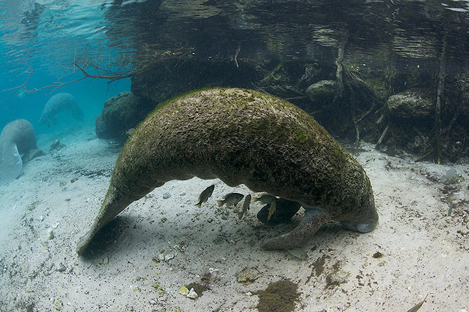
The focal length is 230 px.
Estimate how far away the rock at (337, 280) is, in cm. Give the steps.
Endpoints: (326, 282), (349, 274)
Actual size ≈ 34.0 cm
Apparent size = sqrt((349 - 326)^2 + (282 - 274)^2) = 24 px
Distance = focal length * actual size / apparent size = 230 * 34.0 / 24 = 325.8 cm
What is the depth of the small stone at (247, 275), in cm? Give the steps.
Endpoints: (236, 276), (257, 276)
Actual size ≈ 33.7 cm
Apparent size = 257 - 236 = 21 px
Distance = focal length * actual size / apparent size = 230 * 33.7 / 21 = 369.1 cm
